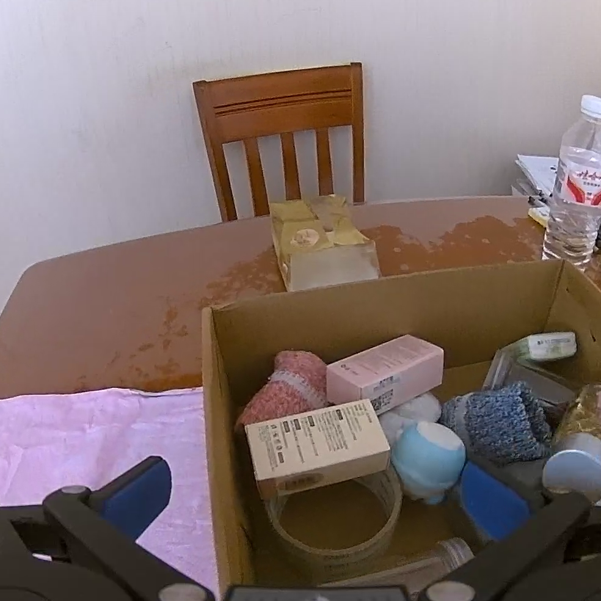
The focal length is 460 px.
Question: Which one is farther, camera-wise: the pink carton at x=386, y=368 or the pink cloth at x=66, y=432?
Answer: The pink cloth.

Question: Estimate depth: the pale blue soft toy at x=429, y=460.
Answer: Approx. 25.7 centimeters.

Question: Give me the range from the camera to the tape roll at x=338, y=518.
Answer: Approx. 29.5 centimeters.

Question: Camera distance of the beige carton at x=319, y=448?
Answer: Approx. 25.5 centimeters.

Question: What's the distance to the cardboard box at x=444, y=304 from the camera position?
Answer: Approx. 33.5 centimeters.

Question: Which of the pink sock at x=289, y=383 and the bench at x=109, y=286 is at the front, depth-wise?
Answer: The pink sock.

